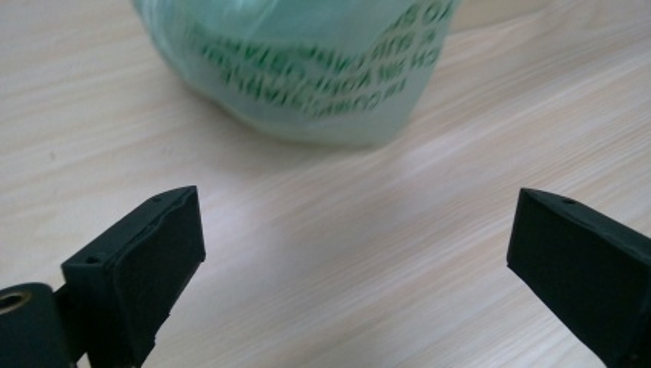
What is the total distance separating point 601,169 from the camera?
20.9cm

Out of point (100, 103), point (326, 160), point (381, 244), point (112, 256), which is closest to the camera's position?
point (112, 256)

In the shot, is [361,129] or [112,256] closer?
[112,256]

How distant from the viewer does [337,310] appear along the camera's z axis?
165mm

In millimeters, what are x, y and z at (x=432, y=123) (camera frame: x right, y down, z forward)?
(72, -41, 226)

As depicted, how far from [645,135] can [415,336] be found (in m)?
0.213

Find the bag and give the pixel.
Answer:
(307, 69)

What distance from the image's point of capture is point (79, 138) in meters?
0.216

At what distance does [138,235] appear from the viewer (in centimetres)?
6.7

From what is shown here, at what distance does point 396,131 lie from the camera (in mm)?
221

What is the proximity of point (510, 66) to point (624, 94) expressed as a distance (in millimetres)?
81

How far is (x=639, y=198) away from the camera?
19.9cm

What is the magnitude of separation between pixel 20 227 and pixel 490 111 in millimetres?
299

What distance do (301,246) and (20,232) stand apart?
0.511 ft

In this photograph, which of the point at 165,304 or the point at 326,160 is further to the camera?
the point at 326,160

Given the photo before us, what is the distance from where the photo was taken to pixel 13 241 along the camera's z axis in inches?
7.09

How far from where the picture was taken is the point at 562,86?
24.5 cm

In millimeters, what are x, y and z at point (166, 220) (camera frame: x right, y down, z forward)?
(-35, 8, 74)
